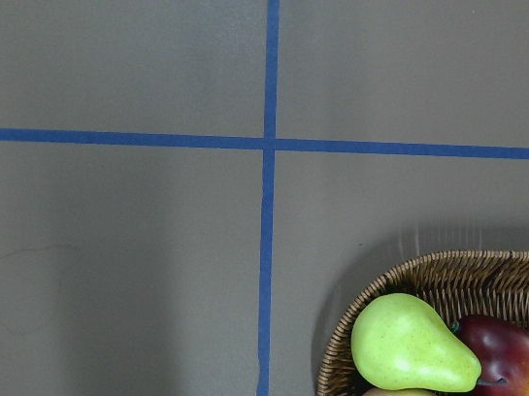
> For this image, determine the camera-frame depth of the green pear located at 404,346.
Looks like 308 millimeters.
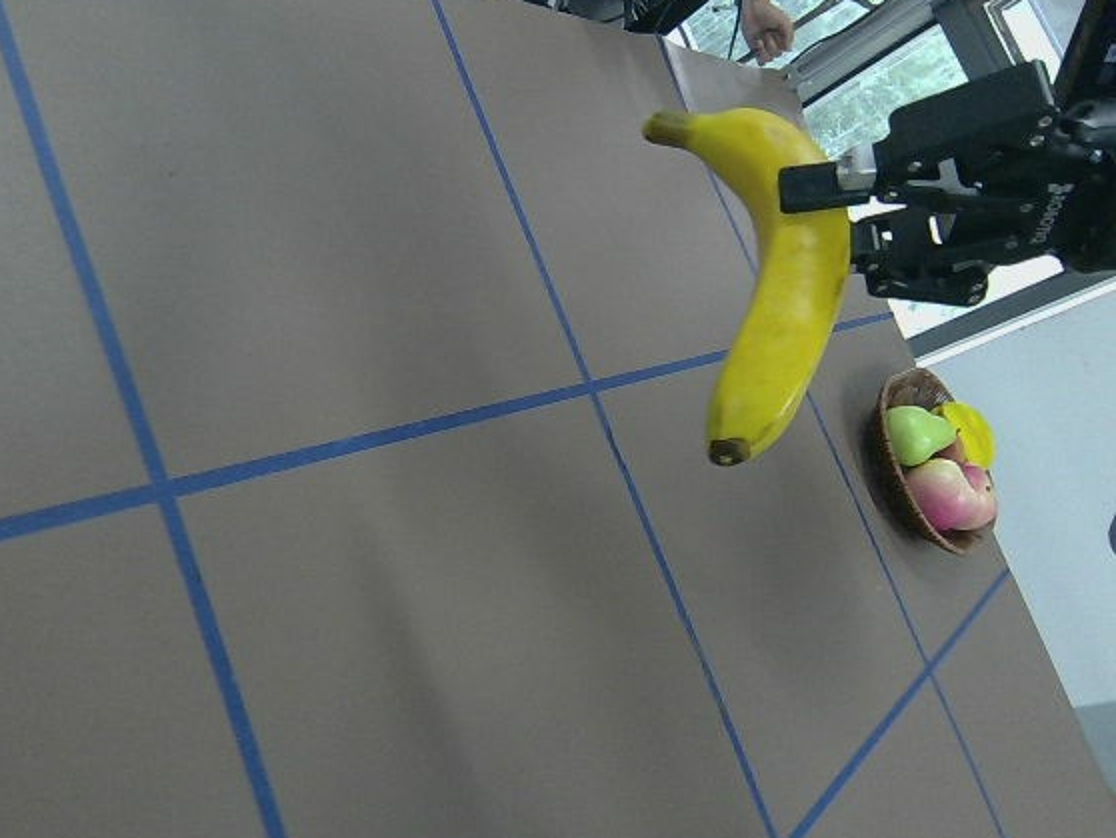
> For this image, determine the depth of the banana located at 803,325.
Looks like 400 millimeters.
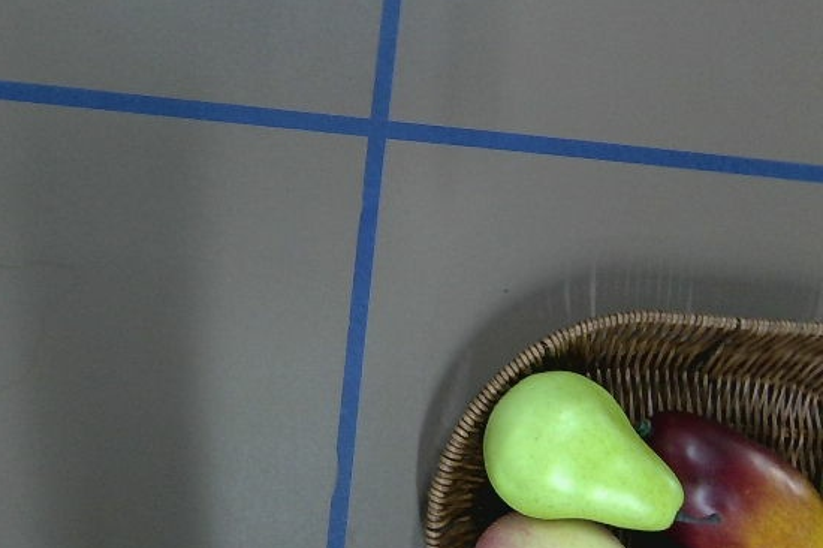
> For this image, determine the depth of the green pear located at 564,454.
Looks like 311 millimeters.
